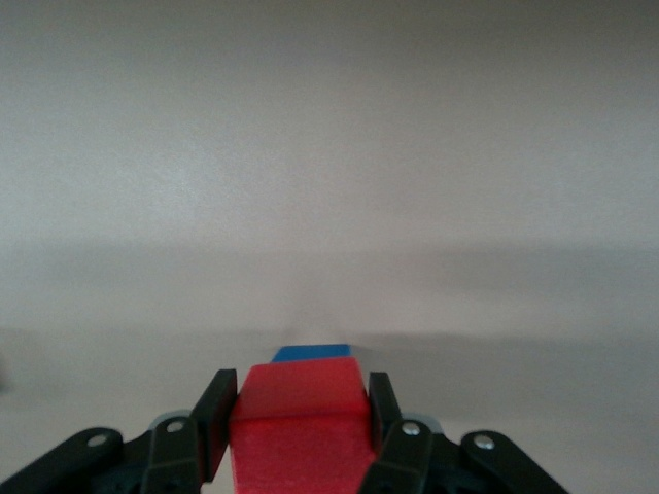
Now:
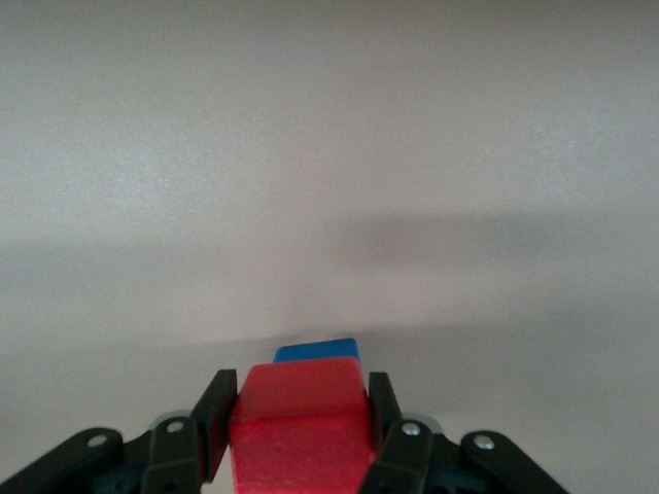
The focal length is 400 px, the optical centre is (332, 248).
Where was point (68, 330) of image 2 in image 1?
[108, 315]
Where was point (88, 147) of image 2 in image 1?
[137, 163]
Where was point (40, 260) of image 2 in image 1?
[91, 254]
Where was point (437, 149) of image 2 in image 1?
[433, 180]
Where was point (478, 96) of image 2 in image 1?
[473, 134]
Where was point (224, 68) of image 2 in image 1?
[252, 102]
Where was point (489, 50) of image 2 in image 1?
[485, 95]
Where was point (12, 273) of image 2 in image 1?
[69, 263]
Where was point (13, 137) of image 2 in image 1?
[81, 152]
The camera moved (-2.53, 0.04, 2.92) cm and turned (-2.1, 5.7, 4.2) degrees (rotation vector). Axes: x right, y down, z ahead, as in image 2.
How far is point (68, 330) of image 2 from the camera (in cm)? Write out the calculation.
Match in image 1: (108, 315)
Lens distortion: small
Without the rotation = (108, 315) rotated by (2.1, -5.7, -4.2) degrees = (60, 322)
Shift in x = 60 - 68 = -8 px, too small to triangulate
Depth: about 24.4 cm
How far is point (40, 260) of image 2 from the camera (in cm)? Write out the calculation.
Match in image 1: (91, 254)
Lens distortion: small
Without the rotation = (91, 254) rotated by (2.1, -5.7, -4.2) degrees = (34, 260)
Shift in x = 34 - 40 = -6 px, too small to triangulate
Depth: about 23.9 cm
